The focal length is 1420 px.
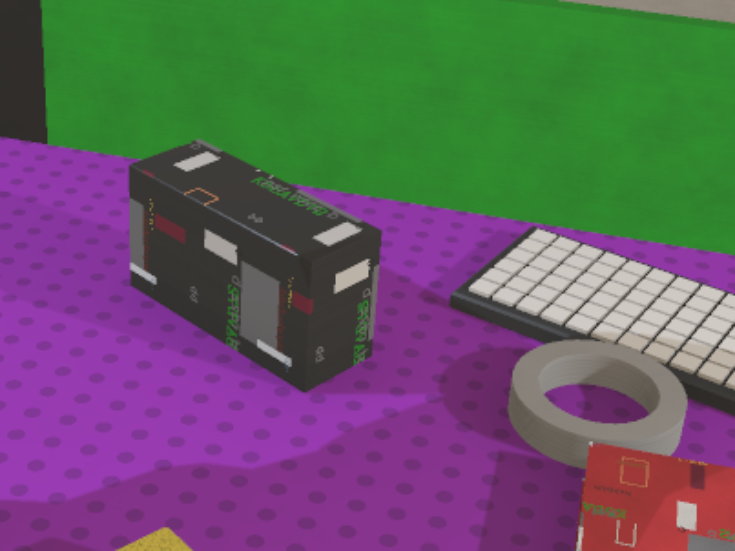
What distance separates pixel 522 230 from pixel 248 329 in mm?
289

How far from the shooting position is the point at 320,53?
1333 mm

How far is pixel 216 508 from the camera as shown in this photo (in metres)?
0.821

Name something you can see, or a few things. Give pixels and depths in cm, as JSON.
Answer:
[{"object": "box", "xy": [254, 261], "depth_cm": 91.2}]

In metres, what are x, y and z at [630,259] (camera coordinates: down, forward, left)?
(-0.012, 1.077, -0.197)

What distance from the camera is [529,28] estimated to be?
1277 millimetres

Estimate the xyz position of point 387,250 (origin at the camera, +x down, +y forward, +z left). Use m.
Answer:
(-0.019, 1.093, -0.015)

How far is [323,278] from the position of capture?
88.9 centimetres

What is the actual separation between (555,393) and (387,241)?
0.219 metres

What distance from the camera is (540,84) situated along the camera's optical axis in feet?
4.268

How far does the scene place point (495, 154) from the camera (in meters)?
1.345

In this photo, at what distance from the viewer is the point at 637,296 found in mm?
1026

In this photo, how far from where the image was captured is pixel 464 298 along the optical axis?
101.6 cm
